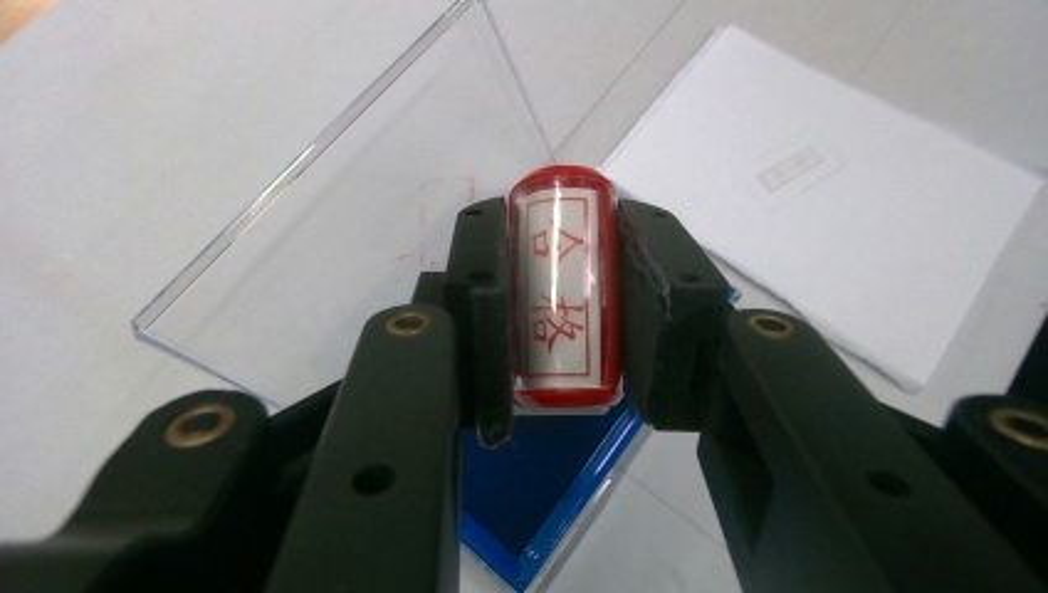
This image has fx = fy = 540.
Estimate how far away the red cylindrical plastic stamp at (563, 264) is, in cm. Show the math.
Actual size ≈ 4.8 cm
Edges: (560, 166), (569, 405)
Size in pixels = sqrt((569 - 560)^2 + (405 - 166)^2) = 239 px
Distance = focal length * actual size / size in pixels = 540 * 4.8 / 239 = 10.8 cm
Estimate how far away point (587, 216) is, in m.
0.11
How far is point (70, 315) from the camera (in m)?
0.24
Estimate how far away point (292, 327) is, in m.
0.23
